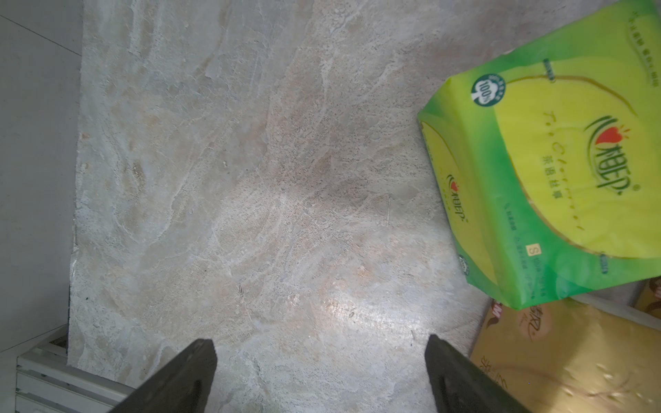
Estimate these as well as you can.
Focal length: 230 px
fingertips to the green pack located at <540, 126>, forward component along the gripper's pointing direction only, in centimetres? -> Approx. 6.0 centimetres.
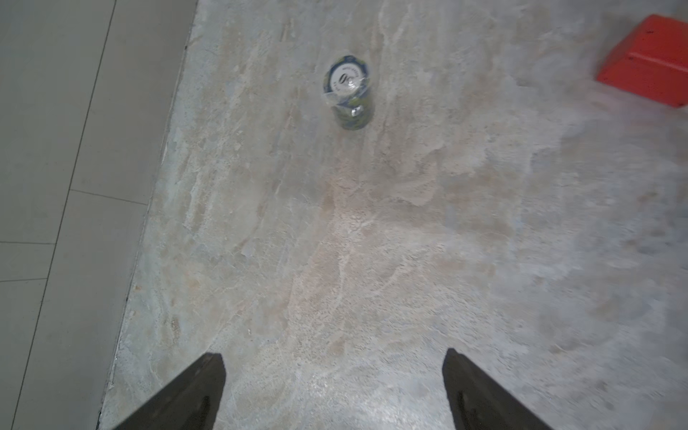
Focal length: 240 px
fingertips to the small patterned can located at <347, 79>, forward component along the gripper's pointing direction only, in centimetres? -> Approx. 16.0 centimetres.
